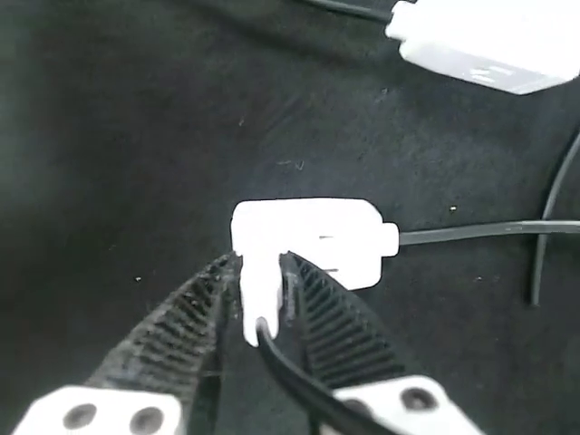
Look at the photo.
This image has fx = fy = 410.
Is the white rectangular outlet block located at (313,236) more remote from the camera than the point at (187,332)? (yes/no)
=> Yes.
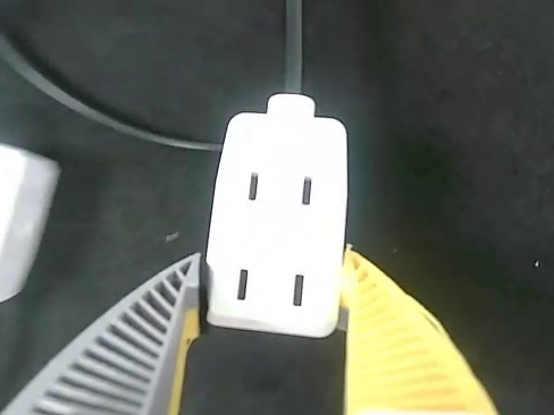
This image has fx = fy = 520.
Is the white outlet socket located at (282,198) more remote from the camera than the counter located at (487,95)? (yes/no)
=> No.
